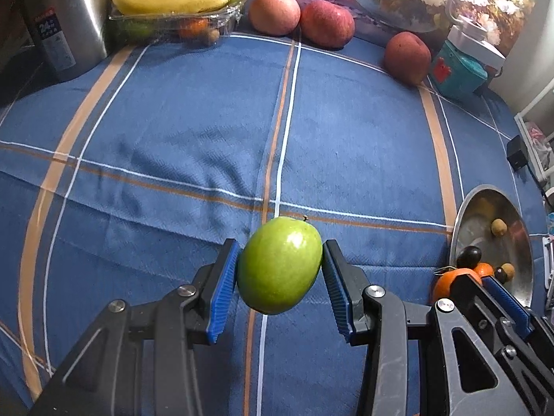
I'm curious how wide the green apple located at (281,258) is.
Something like 3.5 centimeters.

If I drew a straight line from the green apple located at (281,258) to the orange located at (443,286), how long would it be?
~10.0 centimeters

How far off is the green apple located at (281,258) from whoever took this picture?
Depth: 9.8 centimeters.

